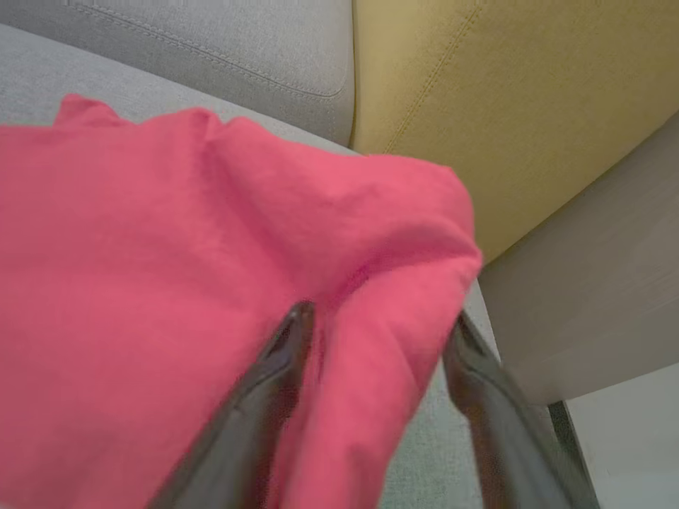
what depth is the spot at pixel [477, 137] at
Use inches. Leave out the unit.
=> 15.5
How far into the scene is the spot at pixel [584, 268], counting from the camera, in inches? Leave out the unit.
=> 17.8
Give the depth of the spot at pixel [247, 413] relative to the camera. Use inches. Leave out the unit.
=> 2.7
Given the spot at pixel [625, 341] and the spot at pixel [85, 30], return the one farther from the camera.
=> spot at pixel [625, 341]
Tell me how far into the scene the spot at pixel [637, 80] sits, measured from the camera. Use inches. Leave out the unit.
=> 13.3
